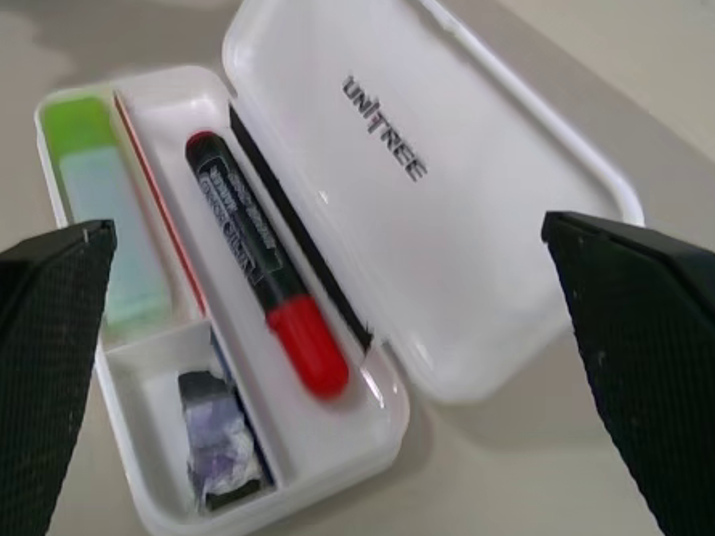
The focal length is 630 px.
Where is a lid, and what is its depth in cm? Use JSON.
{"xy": [420, 162], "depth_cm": 22.7}
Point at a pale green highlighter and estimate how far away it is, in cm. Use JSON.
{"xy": [87, 151], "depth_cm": 27.4}
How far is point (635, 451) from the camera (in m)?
0.077
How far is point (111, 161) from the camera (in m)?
0.274
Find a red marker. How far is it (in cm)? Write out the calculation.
Position in the image: (294, 318)
Edges: (246, 276), (287, 253)
Size in the image = √((287 - 246)² + (276 - 253)²) = 47 px
Actual size ≈ 1.8 cm
Depth = focal length · actual size / size in the image = 630 · 1.8 / 47 = 24.1 cm
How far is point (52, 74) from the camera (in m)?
0.335
